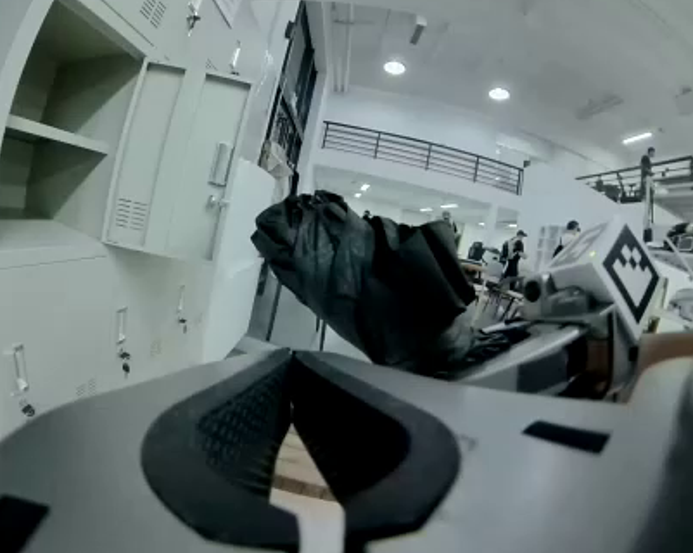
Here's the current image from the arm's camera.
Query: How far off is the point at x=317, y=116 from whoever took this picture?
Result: 481.8 centimetres
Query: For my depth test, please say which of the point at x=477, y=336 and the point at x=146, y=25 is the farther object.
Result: The point at x=146, y=25
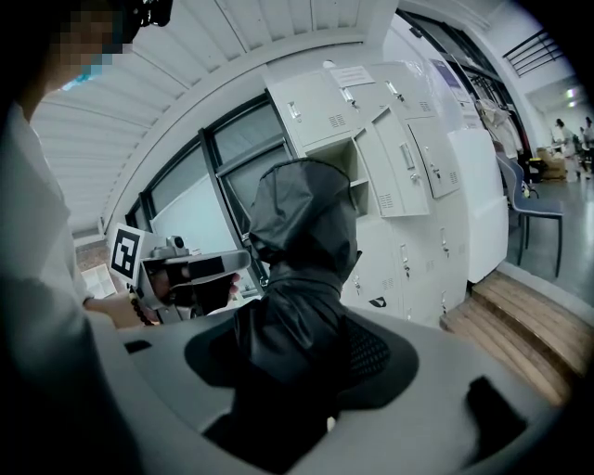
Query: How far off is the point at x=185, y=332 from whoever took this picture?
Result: 5.1 centimetres
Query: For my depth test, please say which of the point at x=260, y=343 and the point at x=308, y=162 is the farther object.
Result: The point at x=308, y=162
